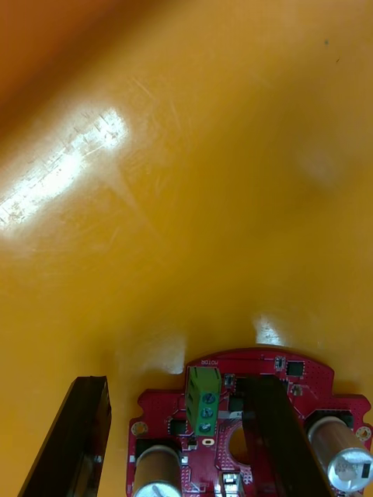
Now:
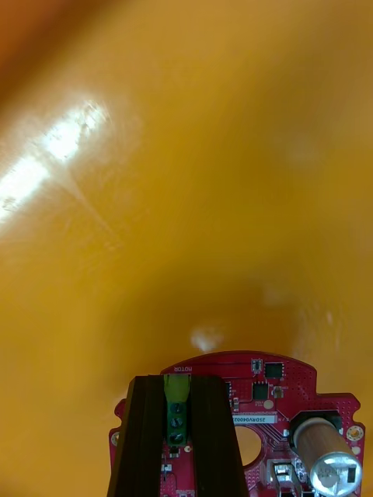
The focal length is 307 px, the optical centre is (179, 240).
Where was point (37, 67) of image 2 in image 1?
[98, 54]
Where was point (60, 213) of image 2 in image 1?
[106, 220]
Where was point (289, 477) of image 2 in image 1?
out of view
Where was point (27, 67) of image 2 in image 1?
[87, 54]
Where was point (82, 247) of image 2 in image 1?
[127, 259]
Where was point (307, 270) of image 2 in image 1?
out of view
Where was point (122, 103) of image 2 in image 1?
[189, 99]
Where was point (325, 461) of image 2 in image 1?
moved
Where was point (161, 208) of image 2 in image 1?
[220, 220]
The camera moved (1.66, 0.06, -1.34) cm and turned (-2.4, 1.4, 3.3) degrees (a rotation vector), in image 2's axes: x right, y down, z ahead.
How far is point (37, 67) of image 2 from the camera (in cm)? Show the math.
Same point in image 1: (98, 54)
Lens distortion: small
With the camera's turn undone = (98, 54) rotated by (2.4, -1.4, -3.3) degrees = (76, 40)
Parallax in x = 76 - 37 = 39 px
Pixels from centre = 76 - 179 = -103 px
Depth = (focal length * move right - pixels from centre * move ahead) / parallax = (307 * 1.66 - (-103) * (-1.34)) / 39 = (509.62 - 138.02) / 39 = 371.6 / 39 = 9.5 cm
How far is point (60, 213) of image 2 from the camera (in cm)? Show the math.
Same point in image 1: (106, 220)
Lens distortion: small
With the camera's turn undone = (106, 220) rotated by (2.4, -1.4, -3.3) degrees = (96, 211)
Parallax in x = 96 - 60 = 36 px
Pixels from centre = 96 - 179 = -83 px
Depth = (focal length * move right - pixels from centre * move ahead) / parallax = (307 * 1.66 - (-83) * (-1.34)) / 36 = (509.62 - 111.22) / 36 = 398.4 / 36 = 11.1 cm
